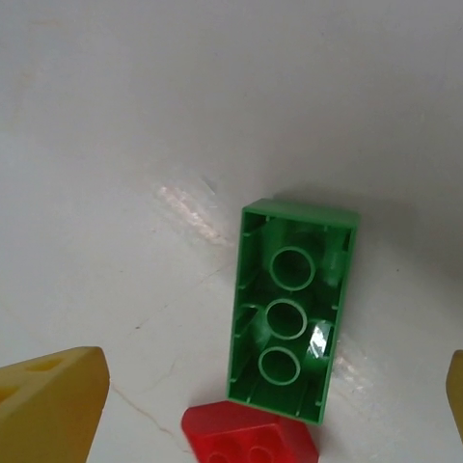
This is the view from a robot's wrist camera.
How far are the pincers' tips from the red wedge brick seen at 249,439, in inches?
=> Approximately 2.0 in.
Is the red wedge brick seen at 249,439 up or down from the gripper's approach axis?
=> Down.
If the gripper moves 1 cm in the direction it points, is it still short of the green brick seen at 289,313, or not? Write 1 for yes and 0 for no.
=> 1
